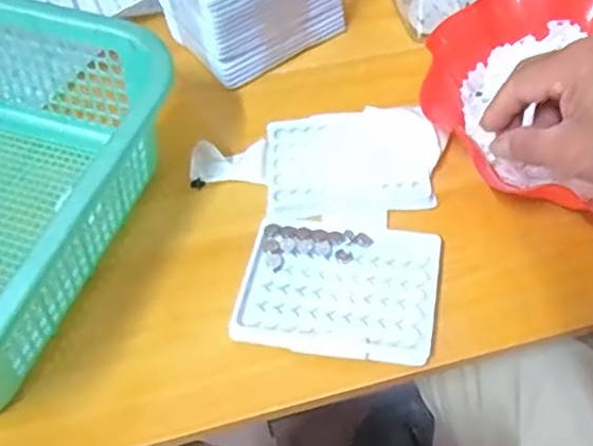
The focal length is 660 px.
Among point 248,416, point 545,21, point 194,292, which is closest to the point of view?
point 248,416

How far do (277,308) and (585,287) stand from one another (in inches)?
8.56

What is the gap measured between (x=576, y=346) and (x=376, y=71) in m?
0.29

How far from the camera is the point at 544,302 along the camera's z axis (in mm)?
451

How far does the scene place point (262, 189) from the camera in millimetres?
522

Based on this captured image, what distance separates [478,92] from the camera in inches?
20.81

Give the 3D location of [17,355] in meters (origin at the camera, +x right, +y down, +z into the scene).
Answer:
(-0.167, 0.080, 0.426)

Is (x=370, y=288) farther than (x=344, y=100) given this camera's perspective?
No

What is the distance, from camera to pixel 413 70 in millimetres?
592

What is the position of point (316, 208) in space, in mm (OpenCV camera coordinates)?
(15, -11, 495)

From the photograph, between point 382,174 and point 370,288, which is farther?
point 382,174

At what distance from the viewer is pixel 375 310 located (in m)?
0.44

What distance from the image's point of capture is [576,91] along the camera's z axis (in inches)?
13.27

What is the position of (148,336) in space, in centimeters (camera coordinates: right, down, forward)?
(-10.0, 7.8, 47.1)

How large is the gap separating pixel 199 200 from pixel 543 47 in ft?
1.01

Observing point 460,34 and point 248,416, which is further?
point 460,34

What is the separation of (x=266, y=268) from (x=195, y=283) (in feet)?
0.19

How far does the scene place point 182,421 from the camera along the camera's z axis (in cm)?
44.3

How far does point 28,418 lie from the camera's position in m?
0.44

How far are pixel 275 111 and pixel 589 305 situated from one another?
29.6 cm

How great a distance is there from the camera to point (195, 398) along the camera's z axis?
1.478 feet

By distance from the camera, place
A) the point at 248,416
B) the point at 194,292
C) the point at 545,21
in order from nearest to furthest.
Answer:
the point at 248,416 < the point at 194,292 < the point at 545,21

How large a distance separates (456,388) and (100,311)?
29.0 centimetres
